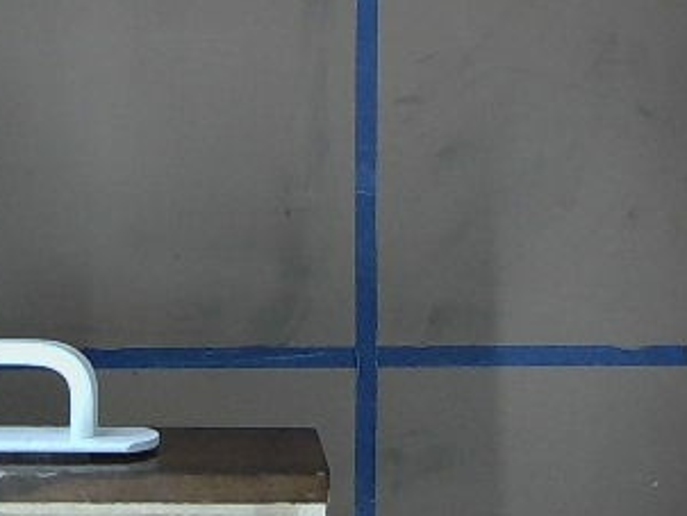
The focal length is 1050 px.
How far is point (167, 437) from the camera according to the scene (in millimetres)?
370

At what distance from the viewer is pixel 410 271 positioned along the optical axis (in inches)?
19.59

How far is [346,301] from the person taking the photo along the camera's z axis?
0.497 metres

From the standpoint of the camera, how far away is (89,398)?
0.347 meters

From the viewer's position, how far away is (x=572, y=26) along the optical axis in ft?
1.600

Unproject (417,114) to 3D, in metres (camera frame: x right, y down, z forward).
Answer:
(0.034, -0.067, 0.488)

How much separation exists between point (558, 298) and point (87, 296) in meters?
0.221

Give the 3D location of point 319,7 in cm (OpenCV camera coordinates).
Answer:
(-1.1, -11.6, 47.9)

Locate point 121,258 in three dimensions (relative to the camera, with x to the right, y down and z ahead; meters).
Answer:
(-0.103, 0.000, 0.488)

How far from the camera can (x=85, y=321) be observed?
1.609 ft

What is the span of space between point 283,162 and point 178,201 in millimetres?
52

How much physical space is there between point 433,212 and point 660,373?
0.134 meters

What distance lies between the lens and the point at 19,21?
470 millimetres

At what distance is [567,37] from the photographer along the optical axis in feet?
1.602

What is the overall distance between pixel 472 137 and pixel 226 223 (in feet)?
0.399

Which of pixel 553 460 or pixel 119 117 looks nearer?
pixel 119 117

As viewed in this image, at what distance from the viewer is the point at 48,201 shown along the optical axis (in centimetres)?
48.2

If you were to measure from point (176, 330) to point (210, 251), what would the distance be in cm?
4.1

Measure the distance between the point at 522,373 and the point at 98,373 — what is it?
7.83 inches
